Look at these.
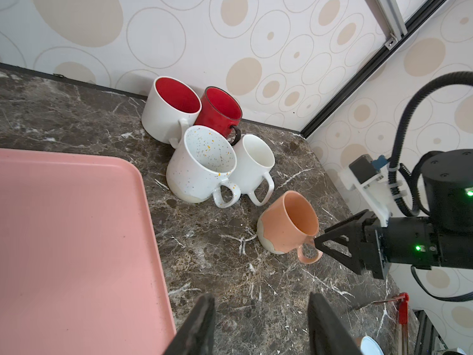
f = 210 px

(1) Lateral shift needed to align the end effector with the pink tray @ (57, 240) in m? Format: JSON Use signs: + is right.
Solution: {"right_m": -0.220}
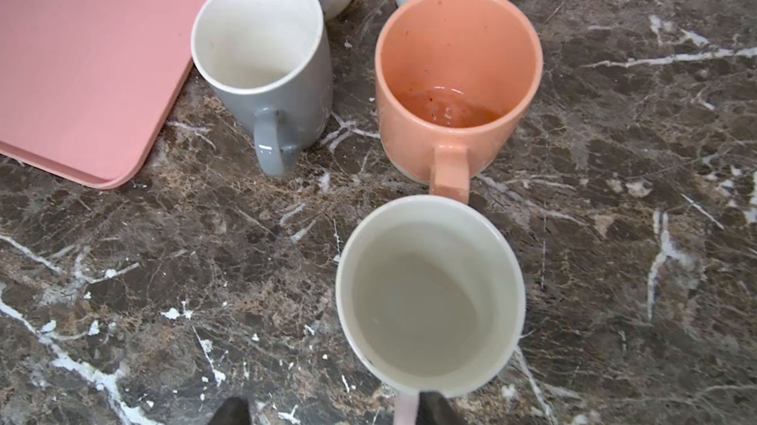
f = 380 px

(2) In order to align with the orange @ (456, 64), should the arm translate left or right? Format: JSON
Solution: {"answer": "right"}
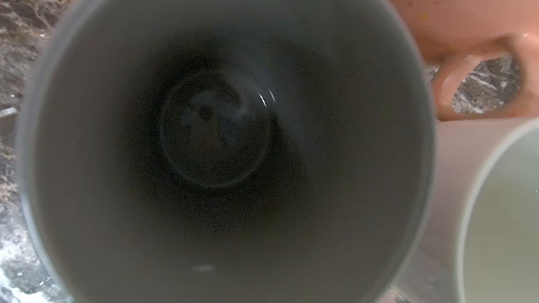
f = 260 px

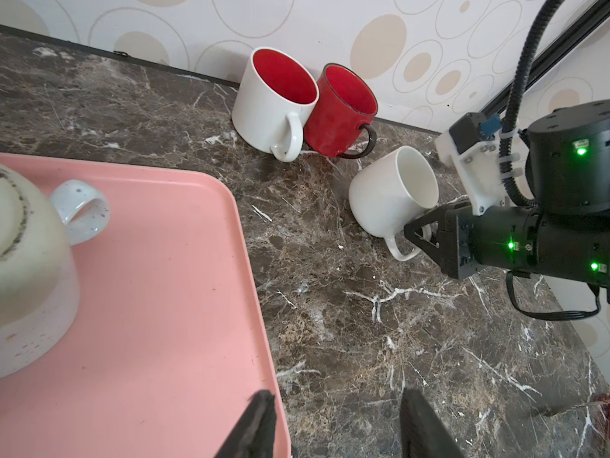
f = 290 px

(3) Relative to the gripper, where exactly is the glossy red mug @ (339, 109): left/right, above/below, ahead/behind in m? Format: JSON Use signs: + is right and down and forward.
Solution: {"right_m": 0.006, "down_m": -0.060, "forward_m": 0.341}
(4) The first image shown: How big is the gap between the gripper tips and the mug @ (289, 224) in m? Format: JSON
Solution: {"answer_m": 0.268}
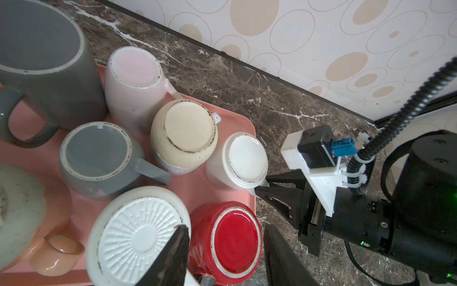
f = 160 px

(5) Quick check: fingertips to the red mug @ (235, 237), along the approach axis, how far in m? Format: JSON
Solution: {"answer_m": 0.063}
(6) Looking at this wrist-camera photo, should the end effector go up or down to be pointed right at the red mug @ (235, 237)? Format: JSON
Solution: {"answer": "down"}
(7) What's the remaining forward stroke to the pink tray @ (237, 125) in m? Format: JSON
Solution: {"answer_m": 0.268}
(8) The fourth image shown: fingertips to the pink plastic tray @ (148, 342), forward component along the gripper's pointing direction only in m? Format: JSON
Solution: {"answer_m": 0.101}
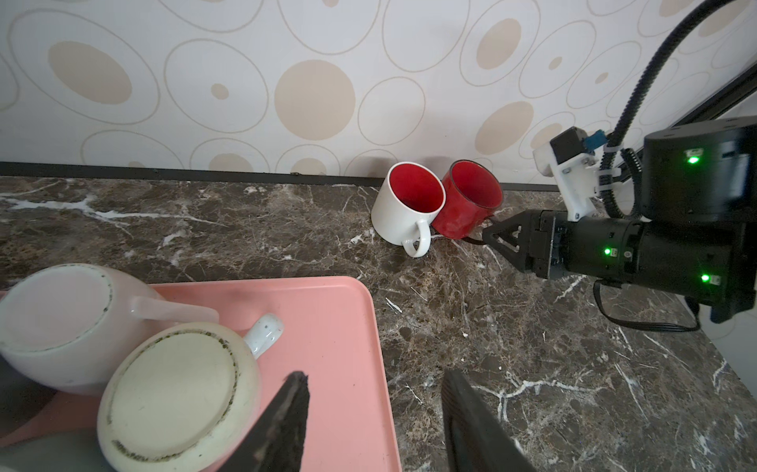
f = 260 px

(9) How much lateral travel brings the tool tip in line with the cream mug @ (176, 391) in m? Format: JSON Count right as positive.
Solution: {"right_m": -0.120}
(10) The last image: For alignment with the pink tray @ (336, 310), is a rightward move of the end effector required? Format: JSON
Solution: {"answer": false}
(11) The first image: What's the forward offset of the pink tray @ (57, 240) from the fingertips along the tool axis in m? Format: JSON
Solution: {"answer_m": 0.123}
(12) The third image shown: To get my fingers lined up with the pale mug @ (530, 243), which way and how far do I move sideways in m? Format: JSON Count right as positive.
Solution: {"right_m": 0.128}
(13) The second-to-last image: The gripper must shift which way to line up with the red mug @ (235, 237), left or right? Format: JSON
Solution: {"answer": "right"}
